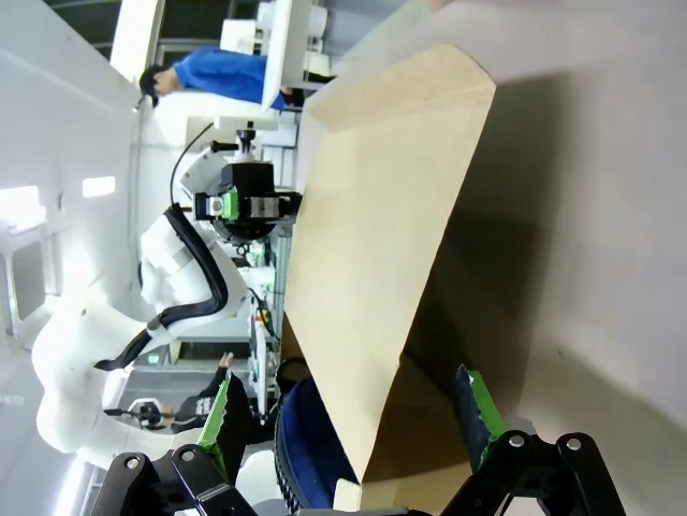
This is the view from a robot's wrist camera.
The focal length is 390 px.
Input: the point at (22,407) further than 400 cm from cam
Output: No.
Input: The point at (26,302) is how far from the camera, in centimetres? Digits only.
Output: 211.2
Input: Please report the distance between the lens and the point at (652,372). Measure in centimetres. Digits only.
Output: 11.2
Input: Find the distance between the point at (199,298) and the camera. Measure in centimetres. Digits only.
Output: 53.7
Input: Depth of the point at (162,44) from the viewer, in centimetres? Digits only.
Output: 470.6
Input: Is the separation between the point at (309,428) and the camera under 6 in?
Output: No.
